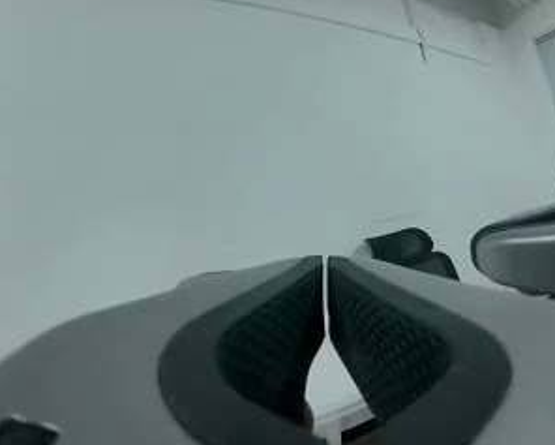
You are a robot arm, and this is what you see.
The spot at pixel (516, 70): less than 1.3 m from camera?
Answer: No
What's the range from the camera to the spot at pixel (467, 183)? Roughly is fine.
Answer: 1.5 m
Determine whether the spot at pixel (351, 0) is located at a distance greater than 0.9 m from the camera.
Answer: Yes
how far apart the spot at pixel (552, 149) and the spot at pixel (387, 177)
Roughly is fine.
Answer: 1.8 m
